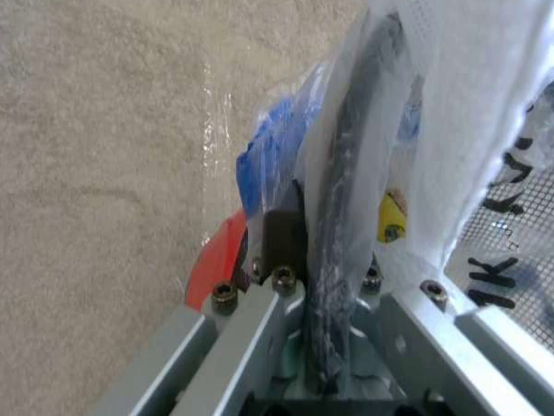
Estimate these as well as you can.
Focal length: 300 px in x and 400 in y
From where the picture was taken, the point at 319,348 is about 8.8 centimetres away.
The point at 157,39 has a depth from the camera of 42.0 centimetres.
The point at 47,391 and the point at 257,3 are 51.8 centimetres apart.
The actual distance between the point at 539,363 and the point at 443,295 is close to 2.5 centimetres.
